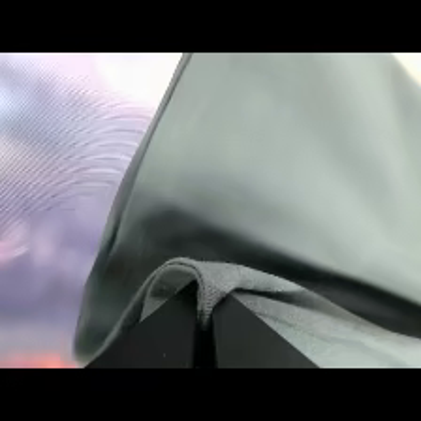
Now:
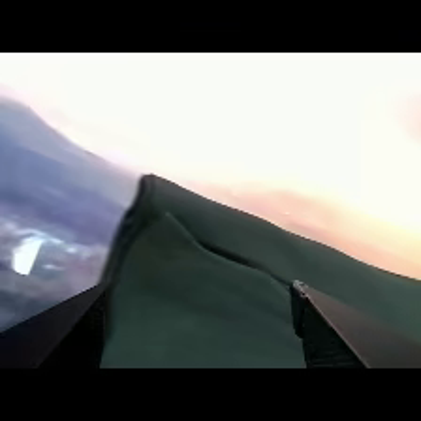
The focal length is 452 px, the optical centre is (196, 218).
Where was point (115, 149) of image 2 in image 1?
out of view
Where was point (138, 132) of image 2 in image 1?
out of view
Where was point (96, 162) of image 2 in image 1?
out of view
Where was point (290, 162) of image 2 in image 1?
out of view
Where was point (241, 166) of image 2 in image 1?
out of view
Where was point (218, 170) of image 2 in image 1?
out of view
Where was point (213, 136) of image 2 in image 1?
out of view
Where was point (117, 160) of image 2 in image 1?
out of view
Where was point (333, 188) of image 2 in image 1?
out of view
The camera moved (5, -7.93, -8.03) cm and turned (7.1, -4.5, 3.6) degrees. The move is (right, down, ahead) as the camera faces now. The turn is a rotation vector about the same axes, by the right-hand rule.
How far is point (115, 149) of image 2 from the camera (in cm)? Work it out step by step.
In image 1: out of view, so can't triangulate
Depth ~ 30.8 cm
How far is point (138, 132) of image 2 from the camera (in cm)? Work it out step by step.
In image 1: out of view, so can't triangulate
Depth ~ 31.1 cm
